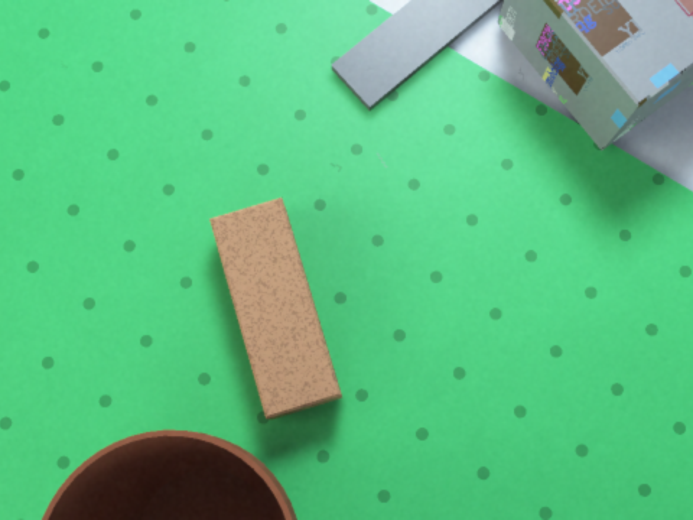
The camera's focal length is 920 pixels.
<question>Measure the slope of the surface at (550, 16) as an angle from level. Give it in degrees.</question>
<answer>90</answer>
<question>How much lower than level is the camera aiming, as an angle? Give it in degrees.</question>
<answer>79</answer>
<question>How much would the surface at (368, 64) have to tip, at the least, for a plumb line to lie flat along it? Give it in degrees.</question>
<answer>90</answer>
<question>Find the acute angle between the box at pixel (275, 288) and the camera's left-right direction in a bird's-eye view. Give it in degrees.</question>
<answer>73</answer>
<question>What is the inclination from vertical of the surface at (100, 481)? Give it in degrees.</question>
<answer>6</answer>
